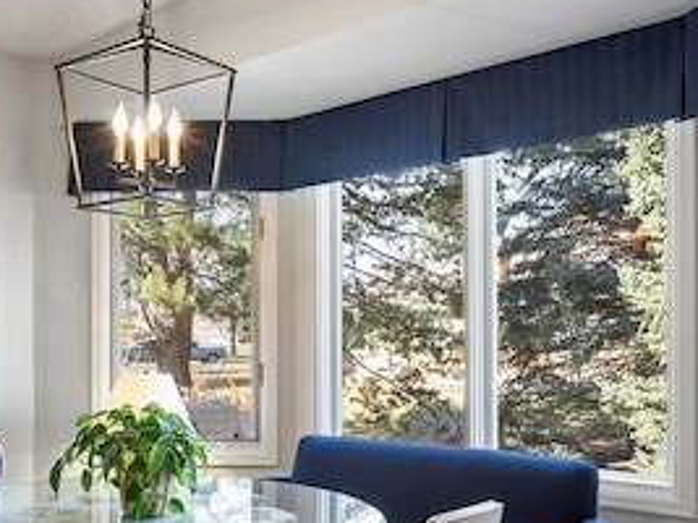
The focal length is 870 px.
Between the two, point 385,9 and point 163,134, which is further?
point 385,9

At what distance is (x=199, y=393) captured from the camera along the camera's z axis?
3.82 metres

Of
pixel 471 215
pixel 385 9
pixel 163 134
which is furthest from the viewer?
pixel 471 215

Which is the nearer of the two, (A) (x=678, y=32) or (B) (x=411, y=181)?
(A) (x=678, y=32)

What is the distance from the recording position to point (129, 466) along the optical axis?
2.00 m

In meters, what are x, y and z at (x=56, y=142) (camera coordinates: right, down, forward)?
(-1.33, -0.54, 3.86)

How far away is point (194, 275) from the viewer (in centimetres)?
390

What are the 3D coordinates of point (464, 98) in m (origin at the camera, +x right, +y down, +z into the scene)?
(0.40, -0.58, 3.35)

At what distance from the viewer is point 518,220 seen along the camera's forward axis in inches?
135

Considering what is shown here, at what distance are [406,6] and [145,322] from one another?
190 centimetres

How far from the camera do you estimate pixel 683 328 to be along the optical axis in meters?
2.95

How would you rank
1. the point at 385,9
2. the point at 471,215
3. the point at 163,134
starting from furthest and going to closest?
the point at 471,215, the point at 385,9, the point at 163,134

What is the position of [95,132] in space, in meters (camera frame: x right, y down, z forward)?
(-1.12, -0.57, 3.78)

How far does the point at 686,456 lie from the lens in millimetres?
2898

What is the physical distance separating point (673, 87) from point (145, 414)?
191 centimetres

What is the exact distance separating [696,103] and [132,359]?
243 cm

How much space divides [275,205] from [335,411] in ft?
3.11

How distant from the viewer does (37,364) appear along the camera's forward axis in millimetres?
3771

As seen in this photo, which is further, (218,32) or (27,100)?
(27,100)

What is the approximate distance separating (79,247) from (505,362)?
6.37ft

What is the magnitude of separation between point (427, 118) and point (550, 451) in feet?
4.31

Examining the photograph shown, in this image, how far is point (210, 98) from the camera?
3.55 metres

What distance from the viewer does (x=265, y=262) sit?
3844 mm
